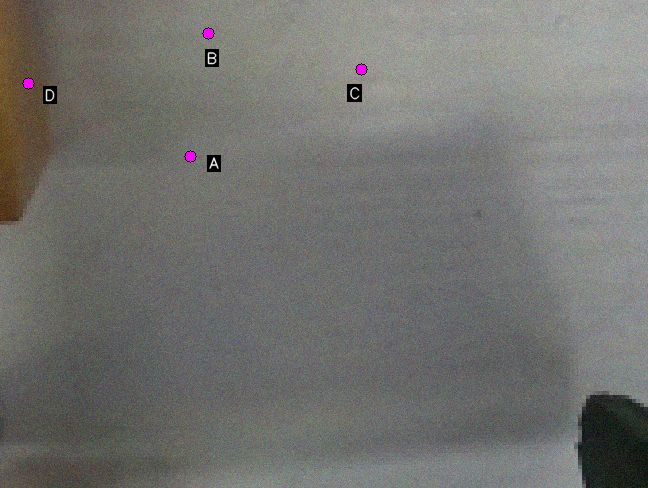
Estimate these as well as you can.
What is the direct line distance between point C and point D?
44mm
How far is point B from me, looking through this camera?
130mm
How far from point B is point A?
17mm
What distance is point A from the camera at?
137mm
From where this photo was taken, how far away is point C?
134mm
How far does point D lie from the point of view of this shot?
121mm
